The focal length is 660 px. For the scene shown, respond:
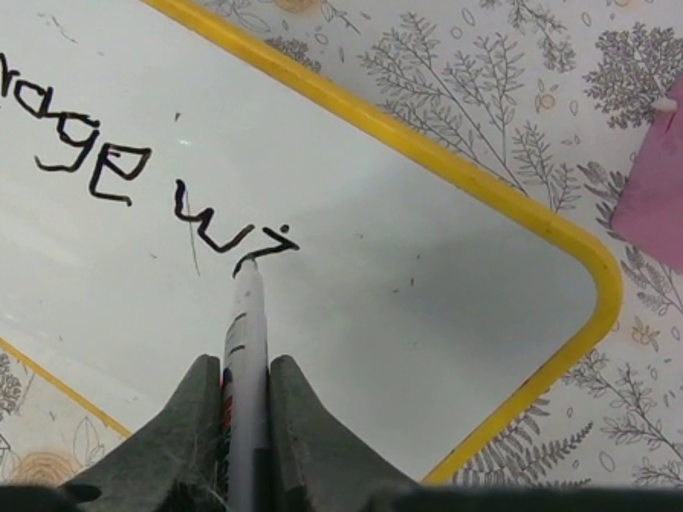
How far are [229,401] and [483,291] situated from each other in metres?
0.095

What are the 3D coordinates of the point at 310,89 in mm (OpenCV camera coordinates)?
(-9, -44, 179)

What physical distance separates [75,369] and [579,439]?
0.831 ft

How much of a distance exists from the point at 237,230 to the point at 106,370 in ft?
0.394

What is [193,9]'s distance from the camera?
18.2 cm

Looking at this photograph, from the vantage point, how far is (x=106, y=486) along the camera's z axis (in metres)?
0.072

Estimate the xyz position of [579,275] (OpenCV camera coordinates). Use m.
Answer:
(0.061, 0.005, 0.181)

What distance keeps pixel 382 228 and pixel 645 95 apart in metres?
0.251

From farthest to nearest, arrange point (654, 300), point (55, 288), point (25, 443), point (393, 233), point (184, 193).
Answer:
point (654, 300) → point (25, 443) → point (55, 288) → point (184, 193) → point (393, 233)

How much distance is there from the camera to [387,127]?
0.588ft

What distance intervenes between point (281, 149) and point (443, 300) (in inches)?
2.56

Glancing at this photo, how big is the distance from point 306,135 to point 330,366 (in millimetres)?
83

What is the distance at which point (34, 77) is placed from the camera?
0.711 ft

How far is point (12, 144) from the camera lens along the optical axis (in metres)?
0.237

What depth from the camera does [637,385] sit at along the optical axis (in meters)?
0.354

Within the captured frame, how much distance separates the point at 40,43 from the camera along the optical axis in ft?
0.683

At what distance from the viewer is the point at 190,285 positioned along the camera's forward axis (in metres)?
0.238

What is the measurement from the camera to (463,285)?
19.5cm

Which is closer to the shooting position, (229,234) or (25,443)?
(229,234)

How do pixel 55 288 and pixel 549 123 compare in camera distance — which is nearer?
pixel 55 288

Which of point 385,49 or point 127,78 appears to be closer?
point 127,78

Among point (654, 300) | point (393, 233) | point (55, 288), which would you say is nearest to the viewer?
point (393, 233)

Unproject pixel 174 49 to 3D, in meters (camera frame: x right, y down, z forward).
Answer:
(-0.049, -0.060, 0.192)
